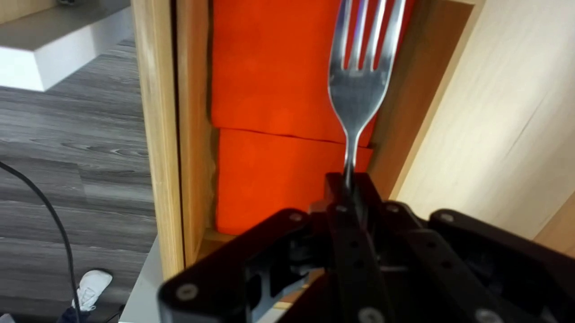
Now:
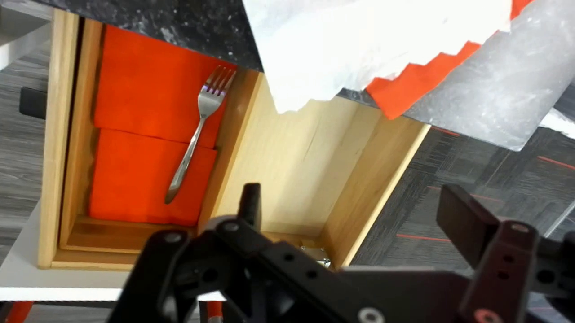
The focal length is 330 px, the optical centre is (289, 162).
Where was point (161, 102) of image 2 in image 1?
[293, 87]
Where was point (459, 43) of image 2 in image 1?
out of view
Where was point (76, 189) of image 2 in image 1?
[198, 207]
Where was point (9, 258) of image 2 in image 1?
[140, 282]
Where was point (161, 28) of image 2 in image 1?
out of view
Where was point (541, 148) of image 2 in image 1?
out of view
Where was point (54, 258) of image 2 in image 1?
hidden
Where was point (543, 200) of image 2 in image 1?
out of view
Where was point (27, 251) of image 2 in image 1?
[157, 274]
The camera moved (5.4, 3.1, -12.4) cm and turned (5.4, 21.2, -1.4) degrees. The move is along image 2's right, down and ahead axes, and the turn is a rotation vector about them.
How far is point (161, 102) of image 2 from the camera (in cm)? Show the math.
Match in image 1: (293, 87)
Lens distortion: small
With the camera's turn undone = (293, 87) rotated by (-5.4, -21.2, 1.4) degrees = (168, 114)
Disparity in y = 114 - 102 = 12 px
Pixels from centre = 114 - 162 = -48 px
Depth = (focal length * move down - pixels from centre * move ahead) / disparity = (330 * 3.1 - (-48) * (-12.4)) / 12 = (1023 - 595.2) / 12 = 427.8 / 12 = 35.6 cm
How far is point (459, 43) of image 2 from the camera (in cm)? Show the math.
Match in image 1: out of view, so can't triangulate
Depth by eye ~ 25.8 cm
